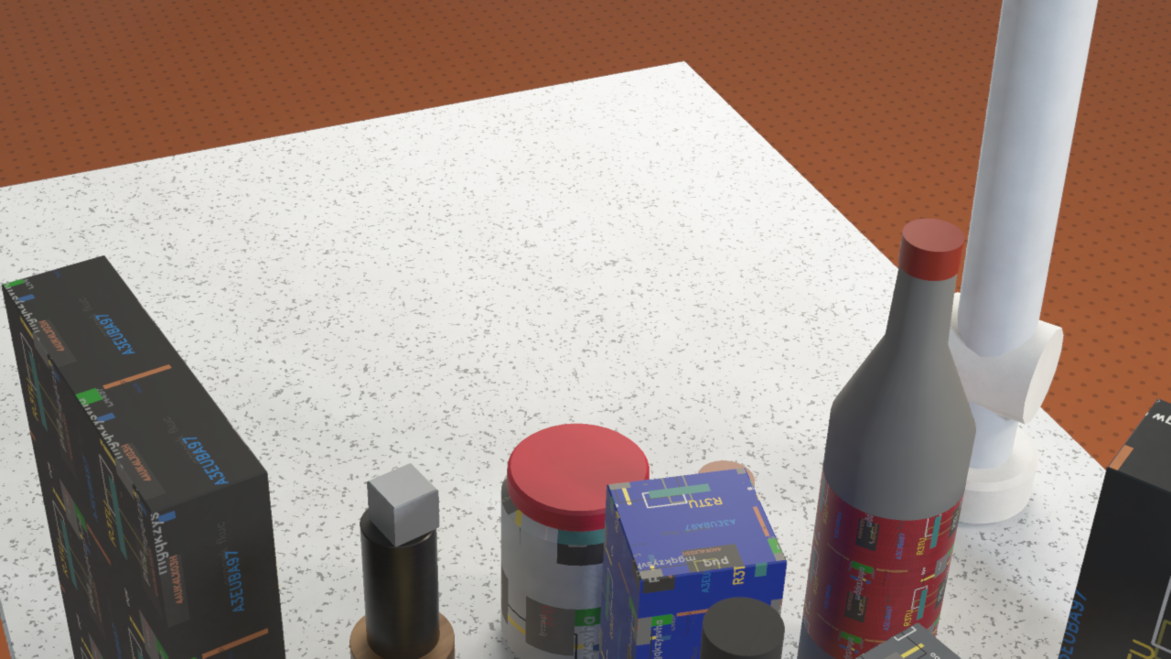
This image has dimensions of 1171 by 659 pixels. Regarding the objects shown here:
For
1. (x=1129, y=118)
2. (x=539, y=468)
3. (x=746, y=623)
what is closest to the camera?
(x=746, y=623)

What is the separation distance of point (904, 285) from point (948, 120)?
2.54m

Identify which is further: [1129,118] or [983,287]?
[1129,118]

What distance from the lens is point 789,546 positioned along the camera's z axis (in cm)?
114.0

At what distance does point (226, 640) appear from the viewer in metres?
0.78

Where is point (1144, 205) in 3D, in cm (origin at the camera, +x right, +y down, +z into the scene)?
(96.7, -21.4, 311.2)

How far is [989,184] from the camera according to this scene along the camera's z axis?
3.379 feet

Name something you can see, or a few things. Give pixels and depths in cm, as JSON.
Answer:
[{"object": "cube", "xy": [402, 504], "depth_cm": 90.9}, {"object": "cylinder", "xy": [400, 593], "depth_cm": 94.1}]

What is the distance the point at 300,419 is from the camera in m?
1.23

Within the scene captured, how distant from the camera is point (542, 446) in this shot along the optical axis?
1014 mm

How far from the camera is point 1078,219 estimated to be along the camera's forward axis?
3.07 metres

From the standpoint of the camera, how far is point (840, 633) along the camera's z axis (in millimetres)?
991

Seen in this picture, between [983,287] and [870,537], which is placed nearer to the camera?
[870,537]

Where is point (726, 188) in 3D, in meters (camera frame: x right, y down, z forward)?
(0.117, -0.117, 1.494)

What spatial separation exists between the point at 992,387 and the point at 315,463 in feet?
1.45

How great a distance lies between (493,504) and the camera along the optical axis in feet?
3.82

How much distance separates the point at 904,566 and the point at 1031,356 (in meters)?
0.20

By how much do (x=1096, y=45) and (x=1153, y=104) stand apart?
25.0cm
